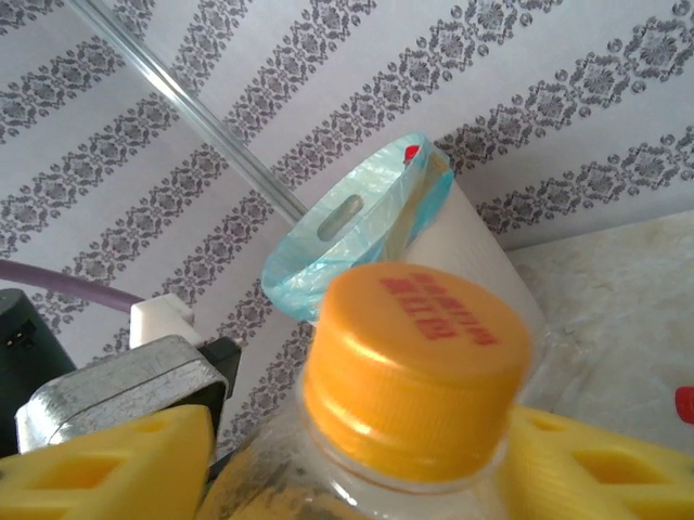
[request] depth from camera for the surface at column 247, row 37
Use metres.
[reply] Maybe 0.692 metres.
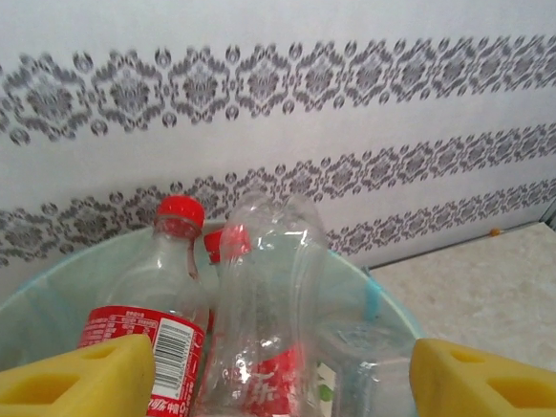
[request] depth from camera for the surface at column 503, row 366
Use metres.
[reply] Maybe 0.073 metres.
